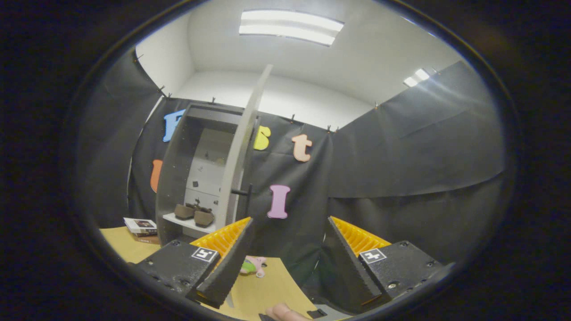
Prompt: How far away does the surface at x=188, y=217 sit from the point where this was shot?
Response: 53.0 cm.

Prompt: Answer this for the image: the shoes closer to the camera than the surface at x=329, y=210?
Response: Yes.

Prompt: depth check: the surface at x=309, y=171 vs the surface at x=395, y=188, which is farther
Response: The surface at x=309, y=171.

